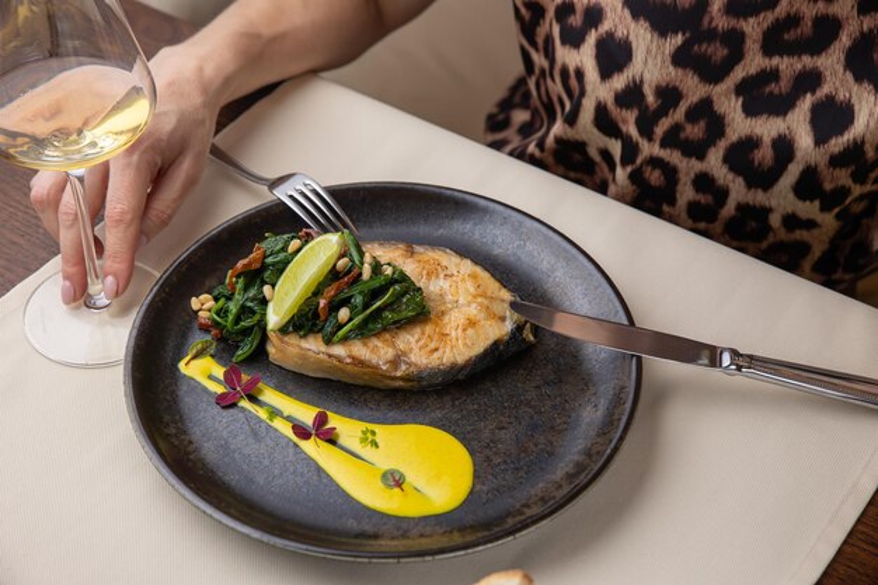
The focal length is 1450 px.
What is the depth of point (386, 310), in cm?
76.2
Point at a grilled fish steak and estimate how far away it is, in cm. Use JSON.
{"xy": [418, 341], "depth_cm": 75.4}
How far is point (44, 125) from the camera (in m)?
0.71
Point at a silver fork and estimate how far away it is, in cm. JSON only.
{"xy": [296, 195], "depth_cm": 81.5}
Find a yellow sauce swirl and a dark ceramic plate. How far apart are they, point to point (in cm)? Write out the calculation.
Yellow sauce swirl: pixel (365, 462), depth ≈ 70.8 cm
Dark ceramic plate: pixel (487, 410), depth ≈ 72.9 cm
Gap across the image ≈ 6.5 cm
Depth gap = 72.9 − 70.8 = 2.1 cm
Distance = √(gap across the image² + depth gap²) = √(6.5² + 2.1²) = 6.8 cm
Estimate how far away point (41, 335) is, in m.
0.77
